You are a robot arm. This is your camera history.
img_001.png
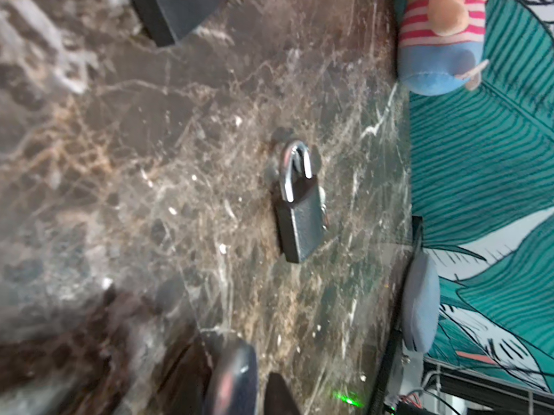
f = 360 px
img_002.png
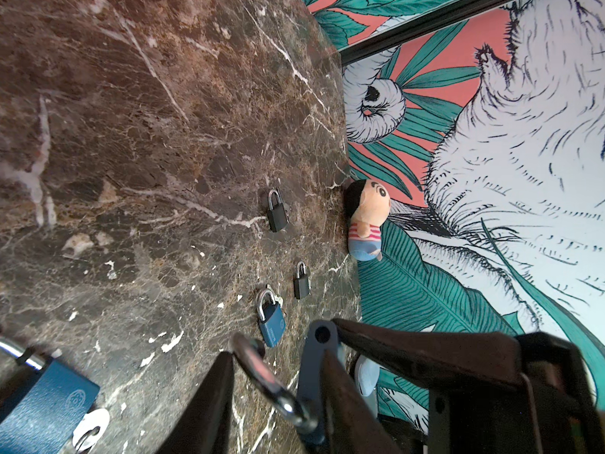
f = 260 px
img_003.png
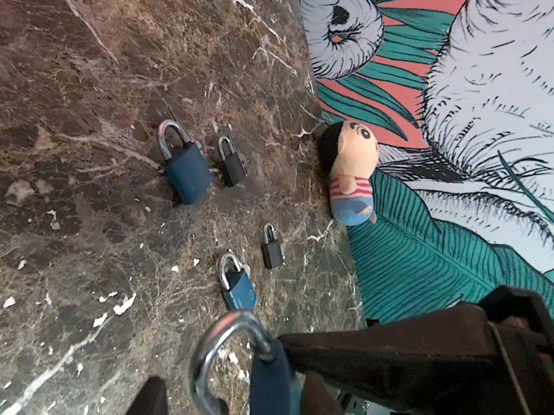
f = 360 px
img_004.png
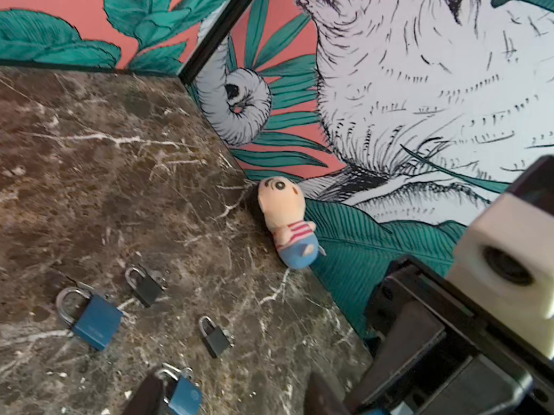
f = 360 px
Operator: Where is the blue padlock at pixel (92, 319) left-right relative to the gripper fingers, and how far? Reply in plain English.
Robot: Approximately 14.2 cm to the left.
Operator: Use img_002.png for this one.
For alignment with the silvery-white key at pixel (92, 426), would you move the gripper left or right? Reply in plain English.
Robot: Left, that's it.
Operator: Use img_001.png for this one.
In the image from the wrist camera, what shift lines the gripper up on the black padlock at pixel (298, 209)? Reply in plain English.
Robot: 3.3 cm to the right and 0.9 cm up, roughly.
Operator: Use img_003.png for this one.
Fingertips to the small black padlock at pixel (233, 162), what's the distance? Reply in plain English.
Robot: That's about 31.0 cm.
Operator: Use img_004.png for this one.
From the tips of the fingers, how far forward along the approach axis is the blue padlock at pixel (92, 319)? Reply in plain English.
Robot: 22.4 cm more.
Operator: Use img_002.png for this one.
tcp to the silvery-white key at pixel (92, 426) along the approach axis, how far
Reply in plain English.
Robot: Around 2.6 cm forward.
